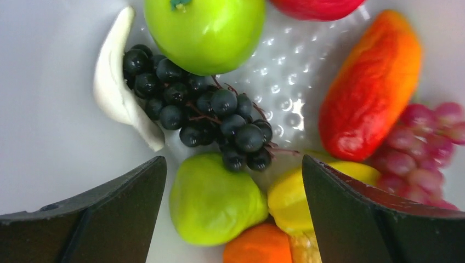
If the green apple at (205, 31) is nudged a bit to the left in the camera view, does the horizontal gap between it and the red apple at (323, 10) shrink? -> no
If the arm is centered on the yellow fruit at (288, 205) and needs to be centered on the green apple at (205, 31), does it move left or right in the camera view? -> left
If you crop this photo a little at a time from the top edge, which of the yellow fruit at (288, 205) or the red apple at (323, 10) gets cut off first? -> the red apple
